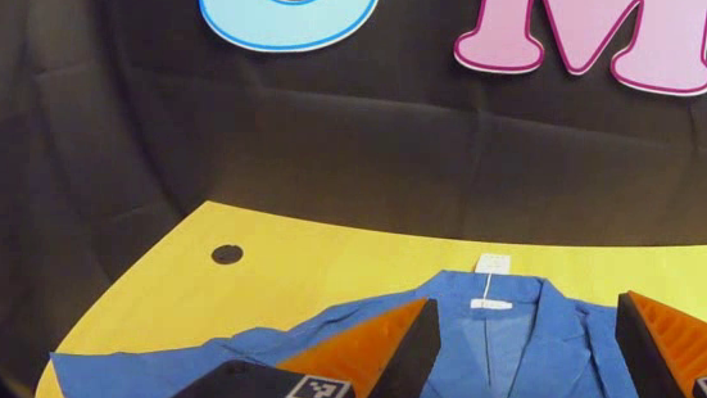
1. I need the actual distance from the point at x=470, y=360 to the point at x=693, y=134, not the on-screen one. [inches]
18.7 inches
2. Which is farther from the spot the photo was taken from, the point at x=661, y=376 or the point at x=347, y=198?
The point at x=347, y=198
3. Quick one: depth of the point at x=198, y=86 (inches)?
24.0 inches
4. How far is the point at x=661, y=376 located from the point at x=347, y=198 (inches)?
23.5 inches
5. Quick sanity check: the point at x=470, y=360 more than 40 inches out from the camera? Answer yes or no.
No
